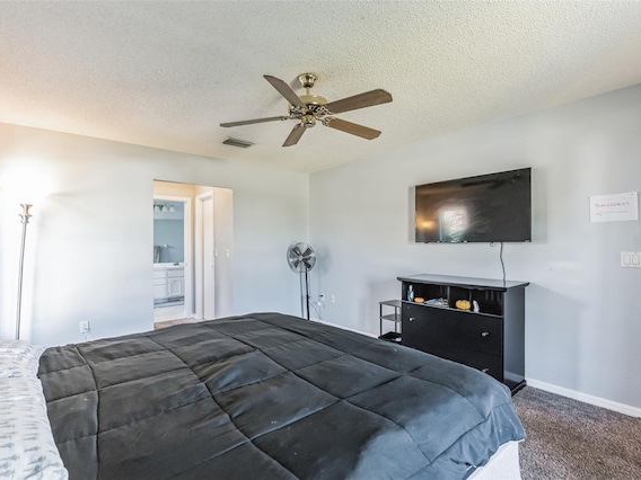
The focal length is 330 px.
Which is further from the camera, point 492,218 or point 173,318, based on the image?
point 173,318

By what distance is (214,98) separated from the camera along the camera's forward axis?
2572mm

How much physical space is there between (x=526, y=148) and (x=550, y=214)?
627 mm

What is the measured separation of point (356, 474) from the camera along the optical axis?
0.84 metres

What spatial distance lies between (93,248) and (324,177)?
311 cm

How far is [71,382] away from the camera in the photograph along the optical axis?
1.31 metres

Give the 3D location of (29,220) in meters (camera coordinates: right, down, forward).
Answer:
(-2.81, -0.19, 3.16)

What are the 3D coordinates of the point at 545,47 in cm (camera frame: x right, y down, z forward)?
(132, -113, 199)

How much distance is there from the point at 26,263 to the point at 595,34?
4.73m

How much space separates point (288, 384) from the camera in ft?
4.26

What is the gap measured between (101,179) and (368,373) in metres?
3.58

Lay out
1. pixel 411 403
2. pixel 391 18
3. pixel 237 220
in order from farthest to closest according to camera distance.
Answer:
pixel 237 220 > pixel 391 18 > pixel 411 403

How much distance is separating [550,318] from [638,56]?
6.35 feet

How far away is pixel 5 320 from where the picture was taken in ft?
9.96

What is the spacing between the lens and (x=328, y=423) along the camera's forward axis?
104 centimetres

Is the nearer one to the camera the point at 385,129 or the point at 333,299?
the point at 385,129

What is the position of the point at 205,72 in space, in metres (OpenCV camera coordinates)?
(-0.76, -1.11, 2.19)

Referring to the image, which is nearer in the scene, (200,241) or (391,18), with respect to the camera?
(391,18)

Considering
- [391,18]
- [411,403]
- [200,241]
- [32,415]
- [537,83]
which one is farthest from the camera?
[200,241]

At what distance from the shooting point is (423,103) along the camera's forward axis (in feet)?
8.97

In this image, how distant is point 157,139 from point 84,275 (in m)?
1.63

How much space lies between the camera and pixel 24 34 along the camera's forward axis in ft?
5.80

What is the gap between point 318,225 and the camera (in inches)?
204
